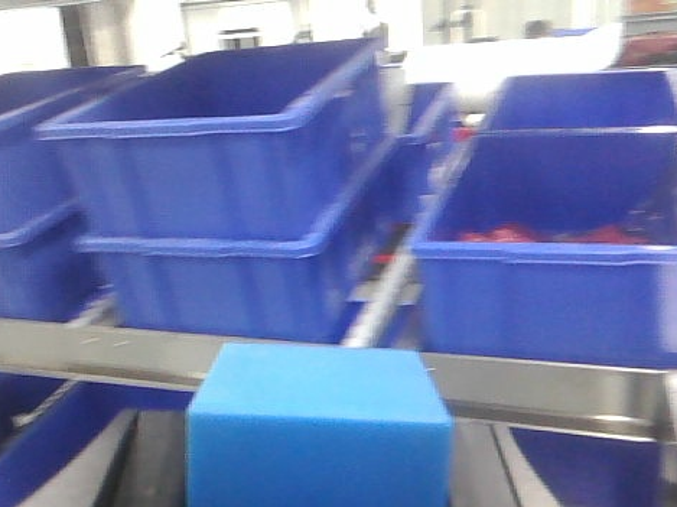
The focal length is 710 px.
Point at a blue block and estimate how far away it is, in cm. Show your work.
Pixel: (321, 444)
Endpoints: (188, 493), (445, 502)
Size in the image = √((445 − 188)² + (502 − 493)²) = 257 px
Actual size ≈ 3.3 cm
Distance = focal length × actual size ÷ size in the image = 710 × 3.3 ÷ 257 = 9.1 cm
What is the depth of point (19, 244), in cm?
103.7
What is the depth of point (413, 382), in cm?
10.0
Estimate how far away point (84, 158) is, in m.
0.949
